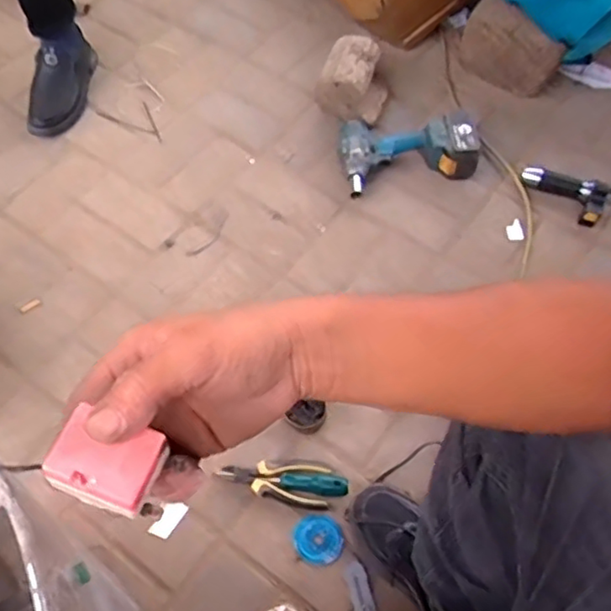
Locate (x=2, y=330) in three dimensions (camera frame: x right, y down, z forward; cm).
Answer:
(-48.8, 4.0, 97.2)

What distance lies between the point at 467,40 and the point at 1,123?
908 mm

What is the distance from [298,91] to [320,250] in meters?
0.394

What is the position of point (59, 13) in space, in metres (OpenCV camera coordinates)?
(-0.452, -0.532, 1.154)

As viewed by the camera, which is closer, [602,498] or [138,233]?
[602,498]

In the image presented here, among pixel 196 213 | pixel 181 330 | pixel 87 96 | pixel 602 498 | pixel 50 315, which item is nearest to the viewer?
pixel 181 330

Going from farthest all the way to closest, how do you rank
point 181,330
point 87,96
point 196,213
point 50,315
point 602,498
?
point 87,96 > point 196,213 > point 50,315 > point 602,498 > point 181,330

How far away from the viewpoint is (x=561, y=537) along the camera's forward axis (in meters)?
0.463

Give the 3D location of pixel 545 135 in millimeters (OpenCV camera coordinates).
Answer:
(453, -320, 1249)

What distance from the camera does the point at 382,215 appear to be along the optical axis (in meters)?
1.126

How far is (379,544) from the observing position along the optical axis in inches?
31.05

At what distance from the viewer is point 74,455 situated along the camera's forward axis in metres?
0.252

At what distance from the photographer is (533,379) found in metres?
0.357

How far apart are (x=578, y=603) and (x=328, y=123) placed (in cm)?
96.4

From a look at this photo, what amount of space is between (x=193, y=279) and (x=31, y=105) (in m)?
0.497

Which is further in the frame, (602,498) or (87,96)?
(87,96)

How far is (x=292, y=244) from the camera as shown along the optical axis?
1.084 meters

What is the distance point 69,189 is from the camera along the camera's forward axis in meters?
1.119

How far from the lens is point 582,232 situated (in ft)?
3.755

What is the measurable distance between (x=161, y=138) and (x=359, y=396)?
3.229 feet

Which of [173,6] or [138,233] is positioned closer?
[138,233]

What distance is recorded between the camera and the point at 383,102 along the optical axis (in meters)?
1.232

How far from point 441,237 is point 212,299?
41.3 centimetres
